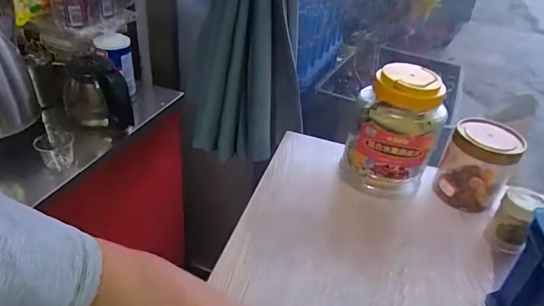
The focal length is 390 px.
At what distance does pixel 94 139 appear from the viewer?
0.70 metres

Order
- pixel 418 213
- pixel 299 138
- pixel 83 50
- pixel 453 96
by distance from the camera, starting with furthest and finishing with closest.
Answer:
pixel 453 96 > pixel 83 50 > pixel 299 138 > pixel 418 213

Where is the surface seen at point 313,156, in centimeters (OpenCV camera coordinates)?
(6.3, 0.5, 59.0)

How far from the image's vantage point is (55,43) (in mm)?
702

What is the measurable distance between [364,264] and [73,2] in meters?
0.61

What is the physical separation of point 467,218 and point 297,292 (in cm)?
27.1

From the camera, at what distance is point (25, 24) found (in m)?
0.71

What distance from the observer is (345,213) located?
501mm

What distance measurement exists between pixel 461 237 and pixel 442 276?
3.02 inches

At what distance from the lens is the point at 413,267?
46.2 cm

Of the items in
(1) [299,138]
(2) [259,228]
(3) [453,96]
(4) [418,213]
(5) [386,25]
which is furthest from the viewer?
(3) [453,96]

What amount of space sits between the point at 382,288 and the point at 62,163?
501 millimetres

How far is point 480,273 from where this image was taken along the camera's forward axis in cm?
46.2

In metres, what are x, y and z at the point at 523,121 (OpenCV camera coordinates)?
(0.716, -0.090, 1.115)

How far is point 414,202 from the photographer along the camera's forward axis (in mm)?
553

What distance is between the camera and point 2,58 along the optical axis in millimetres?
561

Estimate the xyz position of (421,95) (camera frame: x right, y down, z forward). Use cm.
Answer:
(18.2, -7.0, 47.4)

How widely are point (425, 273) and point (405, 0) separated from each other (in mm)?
653

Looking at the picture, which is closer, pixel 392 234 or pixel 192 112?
pixel 392 234

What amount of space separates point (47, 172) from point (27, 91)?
129mm

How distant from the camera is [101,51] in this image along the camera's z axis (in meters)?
0.72

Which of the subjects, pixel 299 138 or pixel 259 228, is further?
pixel 299 138

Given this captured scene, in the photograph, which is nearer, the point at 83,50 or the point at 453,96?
the point at 83,50
